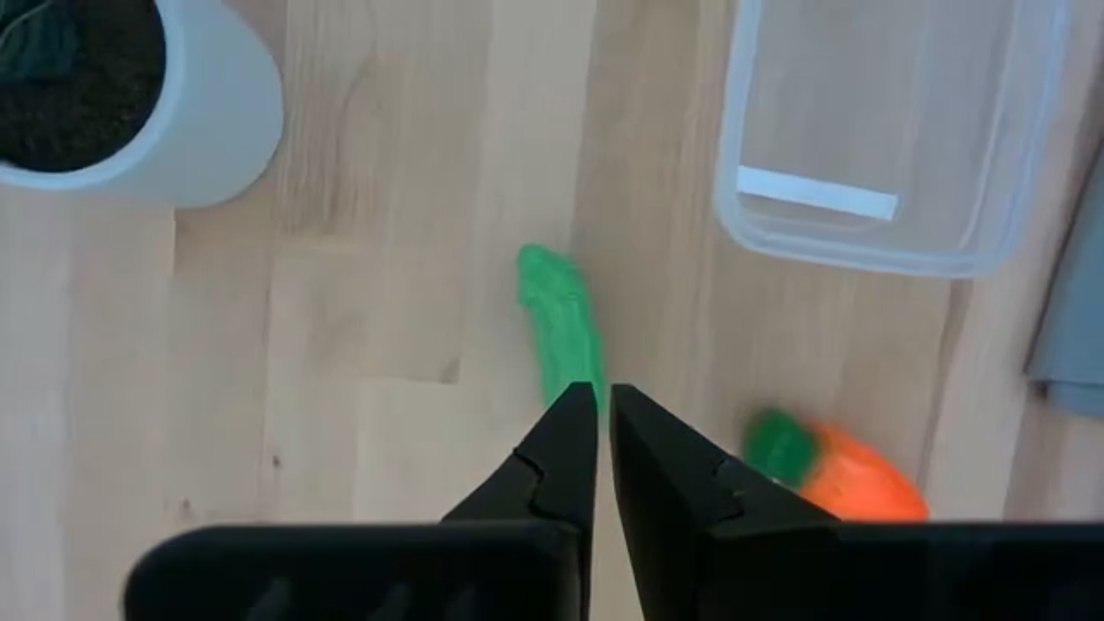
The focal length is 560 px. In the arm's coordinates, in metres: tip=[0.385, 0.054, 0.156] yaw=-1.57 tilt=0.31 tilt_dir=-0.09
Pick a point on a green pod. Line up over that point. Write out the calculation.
Green pod: at (561, 332)
Spot straight below the gripper: (570, 343)
Gap right in the image ≈ -0.004 m
Gap up in the image ≈ 0.006 m
Image right, in the arm's axes = (cos(yaw), sin(yaw)) = (cos(-1.57), sin(-1.57)) = (0.001, -1.000)
Image up, in the arm's axes = (-sin(yaw), cos(yaw)) = (1.000, 0.001)
Move = gap right × image right + gap up × image up = -0.004 × (0.001, -1.000) + 0.006 × (1.000, 0.001) = (0.006, 0.004) m
New position = tip + move = (0.385, 0.054) + (0.006, 0.004) = (0.391, 0.058) m
Distance to move = √(0.006² + 0.004²) = 0.007 m
Lined up already (within 0.02 m)? 0.007 < 0.02, so yes
